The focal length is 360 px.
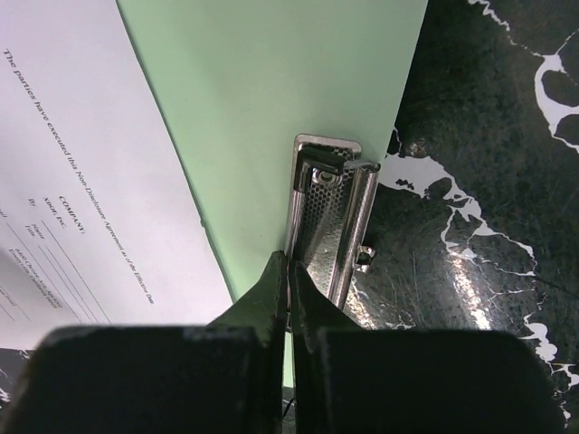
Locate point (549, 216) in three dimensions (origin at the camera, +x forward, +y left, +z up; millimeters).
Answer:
(121, -89, 2)

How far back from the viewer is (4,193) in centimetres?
16.1

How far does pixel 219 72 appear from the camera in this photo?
11.2 cm

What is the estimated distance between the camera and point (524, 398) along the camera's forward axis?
3.1cm

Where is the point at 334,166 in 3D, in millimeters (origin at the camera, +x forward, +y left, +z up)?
(115, -13, 18)

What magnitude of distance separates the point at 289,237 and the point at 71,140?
9.4 cm

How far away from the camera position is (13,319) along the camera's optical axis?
0.740 feet

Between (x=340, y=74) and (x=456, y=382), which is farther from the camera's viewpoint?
(x=340, y=74)

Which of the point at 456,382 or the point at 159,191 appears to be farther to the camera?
the point at 159,191

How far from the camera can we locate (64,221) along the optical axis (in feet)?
0.540

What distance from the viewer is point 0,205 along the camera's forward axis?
0.543ft

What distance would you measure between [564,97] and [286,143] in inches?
3.27

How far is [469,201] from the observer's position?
0.406 ft

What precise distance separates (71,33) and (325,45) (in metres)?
0.082

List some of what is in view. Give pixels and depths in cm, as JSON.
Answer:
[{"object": "clip", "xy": [330, 217], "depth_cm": 12.8}, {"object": "matt green folder", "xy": [271, 90], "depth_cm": 11.3}]

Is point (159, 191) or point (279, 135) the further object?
point (159, 191)

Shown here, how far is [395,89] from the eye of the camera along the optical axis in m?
0.106

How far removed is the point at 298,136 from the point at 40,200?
0.125 meters
